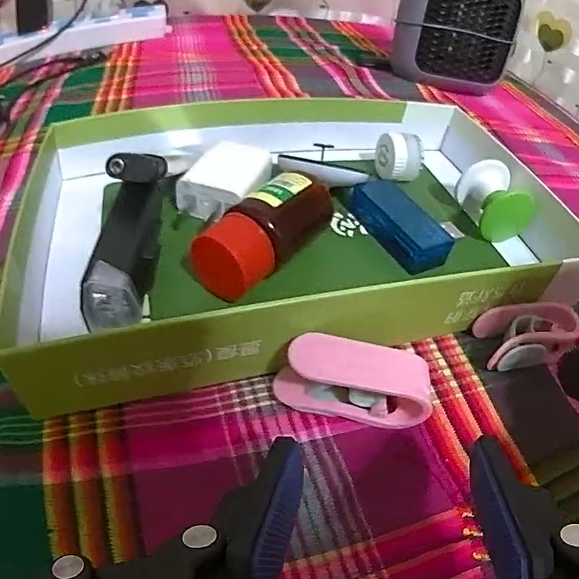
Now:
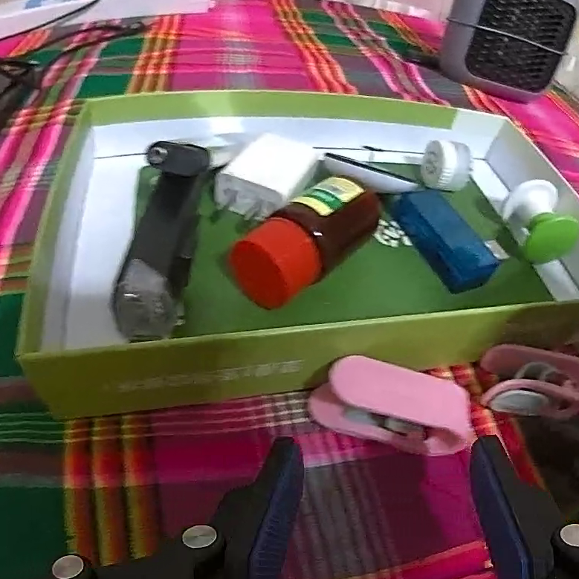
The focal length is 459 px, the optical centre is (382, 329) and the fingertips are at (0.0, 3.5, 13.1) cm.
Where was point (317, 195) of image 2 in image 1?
[268, 190]
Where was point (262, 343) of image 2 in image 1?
[220, 324]
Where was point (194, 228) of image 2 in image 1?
[156, 232]
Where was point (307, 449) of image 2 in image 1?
[274, 430]
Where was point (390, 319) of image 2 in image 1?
[342, 292]
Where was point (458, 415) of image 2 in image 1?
[420, 383]
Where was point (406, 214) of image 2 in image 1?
[361, 205]
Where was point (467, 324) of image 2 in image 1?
[419, 293]
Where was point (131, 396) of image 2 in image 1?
[101, 388]
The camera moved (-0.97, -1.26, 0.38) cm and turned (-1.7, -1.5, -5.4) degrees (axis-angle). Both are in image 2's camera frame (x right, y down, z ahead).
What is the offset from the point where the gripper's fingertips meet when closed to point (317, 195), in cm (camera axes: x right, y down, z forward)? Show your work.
Same point in image 1: (268, 190)
Lens distortion: too large to triangulate
Estimated depth ≈ 15.9 cm
Right of the camera ≈ -2.4 cm
Down from the camera ≈ -4.8 cm
Offset = (right, down, depth) - fingertips = (-2.4, -4.8, 15.9) - (0.0, 3.5, 13.1) = (-2.4, -8.3, 2.8) cm
Between the fingers? no
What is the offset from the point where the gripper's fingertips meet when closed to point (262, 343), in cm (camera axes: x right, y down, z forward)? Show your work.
Same point in image 1: (220, 324)
Lens distortion: small
Without the rotation = (220, 324) rotated by (1.7, 1.5, 5.4) degrees = (235, 296)
Parallax in y = 296 - 343 = -47 px
Pixels from centre = 296 - 329 = -33 px
Depth = (focal length * move down - pixels from centre * move ahead) / parallax = (459 * (-1.26) - (-33) * 0.38) / (-47) = (-578.34 - (-12.54)) / (-47) = -565.8 / (-47) = 12.0 cm
Right of the camera = (x - centre x) * depth / focal length = (262 - 382) * 12.0 / 459 = -3.1 cm
Down from the camera = (y - centre y) * depth / focal length = (343 - 329) * 12.0 / 459 = 0.4 cm
Offset = (right, down, depth) - fingertips = (-3.1, 0.4, 12.0) - (0.0, 3.5, 13.1) = (-3.1, -3.1, -1.1) cm
Between the fingers? no
